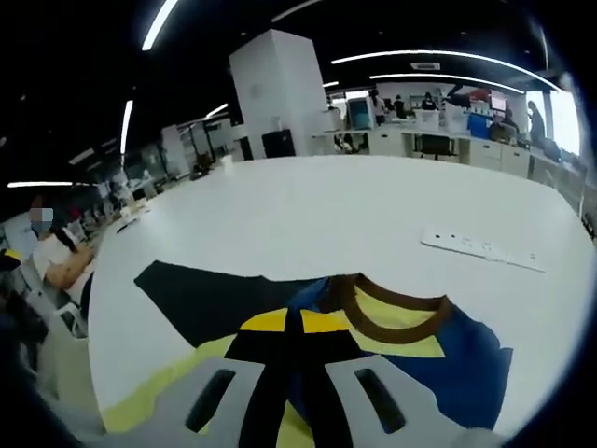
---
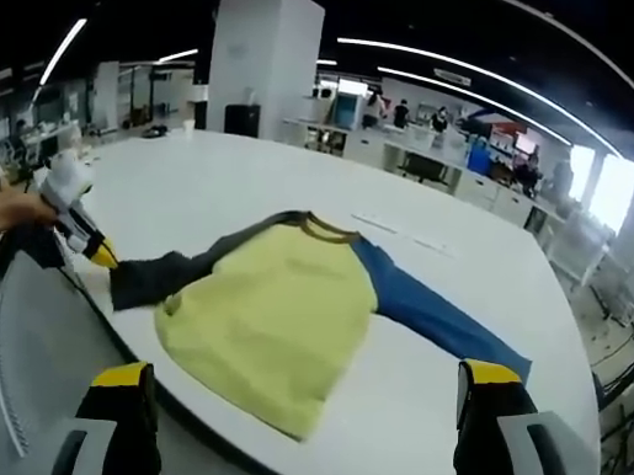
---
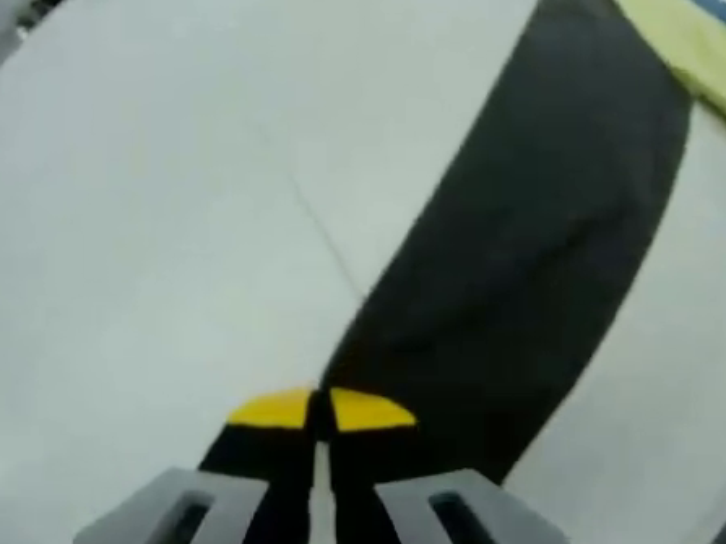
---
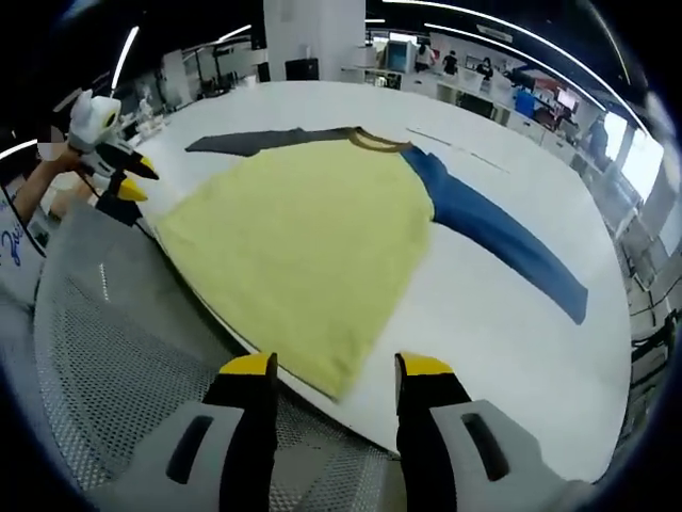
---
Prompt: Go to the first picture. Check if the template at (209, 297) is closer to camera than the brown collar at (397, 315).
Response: No.

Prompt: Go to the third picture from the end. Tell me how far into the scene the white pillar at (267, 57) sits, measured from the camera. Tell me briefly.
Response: The depth is 244.8 centimetres.

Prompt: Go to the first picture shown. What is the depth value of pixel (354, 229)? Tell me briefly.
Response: The camera is 36.3 centimetres from pixel (354, 229).

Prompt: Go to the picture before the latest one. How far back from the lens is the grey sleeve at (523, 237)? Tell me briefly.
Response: 13.1 centimetres, roughly.

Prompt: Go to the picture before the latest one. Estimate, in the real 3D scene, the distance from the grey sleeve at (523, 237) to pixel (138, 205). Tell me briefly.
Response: Close to 19.2 centimetres.

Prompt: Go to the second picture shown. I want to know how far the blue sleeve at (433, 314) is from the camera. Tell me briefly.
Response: Roughly 39.2 centimetres.

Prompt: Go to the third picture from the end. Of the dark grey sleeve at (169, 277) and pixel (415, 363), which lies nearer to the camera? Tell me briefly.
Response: Going with pixel (415, 363).

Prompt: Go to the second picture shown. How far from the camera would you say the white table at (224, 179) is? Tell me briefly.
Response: It's 78.6 centimetres away.

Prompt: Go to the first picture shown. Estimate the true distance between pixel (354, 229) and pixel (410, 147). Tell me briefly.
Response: Best guess: 244.4 centimetres.

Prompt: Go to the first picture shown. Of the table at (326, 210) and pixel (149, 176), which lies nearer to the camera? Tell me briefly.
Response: Looks like the table at (326, 210).

